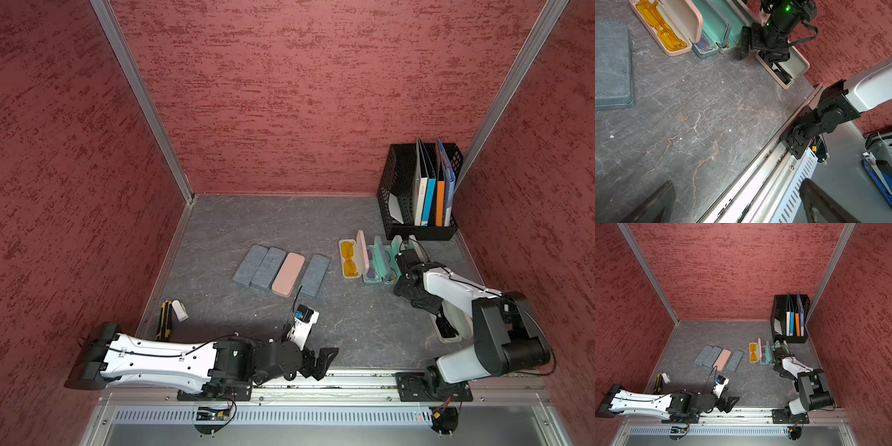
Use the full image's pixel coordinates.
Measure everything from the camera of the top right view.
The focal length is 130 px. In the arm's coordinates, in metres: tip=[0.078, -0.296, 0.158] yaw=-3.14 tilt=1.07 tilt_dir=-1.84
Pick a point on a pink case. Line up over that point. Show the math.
Pink case: at (675, 53)
Spot straight below the gripper: (698, 190)
Offset right in the image ~ -0.096 m
Offset up in the image ~ 0.261 m
Image right, in the arm's axes = (cos(yaw), sin(yaw)) = (cos(-3.14), sin(-3.14)) = (-1.000, -0.002)
Image up, in the arm's axes = (-sin(yaw), cos(yaw)) = (0.002, -1.000)
Move = offset right * image right + offset up * image up = -0.096 * (-1.000, -0.002) + 0.261 * (0.002, -1.000) = (0.097, -0.261) m
Goal = tip + move = (0.078, -0.296) + (0.097, -0.261) = (0.175, -0.557) m
Distance to move = sqrt(0.097**2 + (-0.261)**2) = 0.278 m
Lined up already (within 0.02 m)? 0.278 >= 0.02, so no
